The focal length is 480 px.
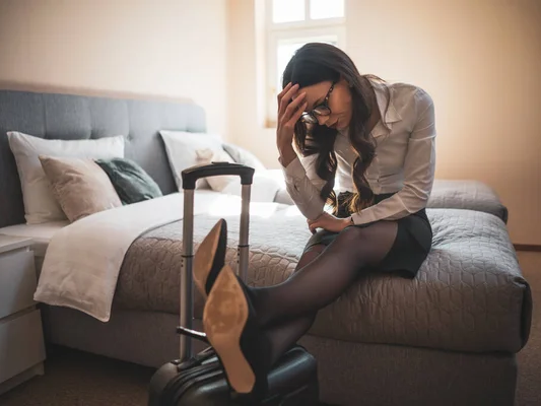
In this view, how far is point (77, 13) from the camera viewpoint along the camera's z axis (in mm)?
2490

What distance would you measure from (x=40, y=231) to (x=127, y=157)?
0.86 m

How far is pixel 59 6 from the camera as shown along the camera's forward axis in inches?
93.2

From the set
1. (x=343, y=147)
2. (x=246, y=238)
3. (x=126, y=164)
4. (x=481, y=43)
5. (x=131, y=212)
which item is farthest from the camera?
(x=481, y=43)

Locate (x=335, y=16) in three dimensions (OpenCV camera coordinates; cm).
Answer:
(57, -163, 417)

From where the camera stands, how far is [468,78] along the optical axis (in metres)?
3.62

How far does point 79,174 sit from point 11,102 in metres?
0.40

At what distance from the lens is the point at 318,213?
1.60 m

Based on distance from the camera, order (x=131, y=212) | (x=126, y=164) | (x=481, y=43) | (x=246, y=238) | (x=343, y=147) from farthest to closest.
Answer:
(x=481, y=43)
(x=126, y=164)
(x=131, y=212)
(x=343, y=147)
(x=246, y=238)

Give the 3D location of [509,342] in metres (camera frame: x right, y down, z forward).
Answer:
(0.65, 0.38, 1.29)

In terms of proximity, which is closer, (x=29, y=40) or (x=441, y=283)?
(x=441, y=283)

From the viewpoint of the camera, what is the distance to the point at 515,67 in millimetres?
3504

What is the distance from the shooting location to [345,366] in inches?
57.8

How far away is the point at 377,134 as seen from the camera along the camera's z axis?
1532 mm

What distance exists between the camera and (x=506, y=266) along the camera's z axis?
1.41 meters

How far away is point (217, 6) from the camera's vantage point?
403 centimetres

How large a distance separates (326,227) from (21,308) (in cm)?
112

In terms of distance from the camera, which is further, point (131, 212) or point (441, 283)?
point (131, 212)

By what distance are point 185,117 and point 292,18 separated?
1667 mm

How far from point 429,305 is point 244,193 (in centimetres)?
61

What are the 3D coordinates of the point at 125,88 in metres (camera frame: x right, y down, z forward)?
(-0.88, -0.69, 2.89)

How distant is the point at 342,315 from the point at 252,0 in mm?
3504
